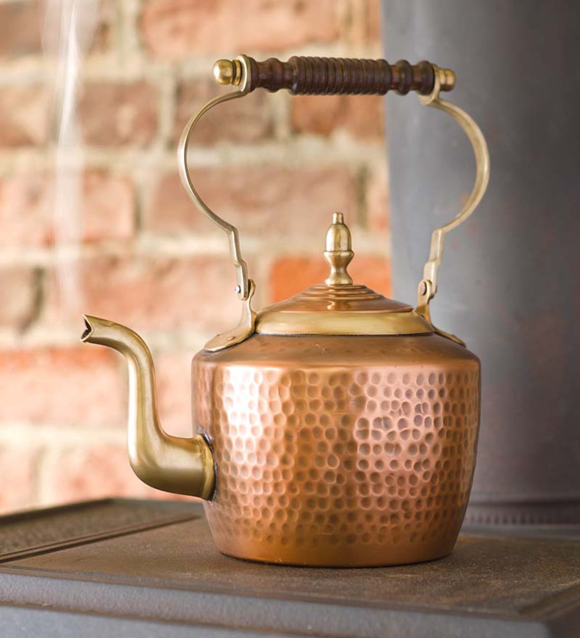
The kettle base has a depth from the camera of 40 inches.
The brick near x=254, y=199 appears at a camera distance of 59 inches.
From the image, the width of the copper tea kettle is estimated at 9 inches.
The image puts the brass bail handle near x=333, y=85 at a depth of 42 inches.
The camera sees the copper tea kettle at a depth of 39 inches.
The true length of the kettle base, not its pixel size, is 5 inches.
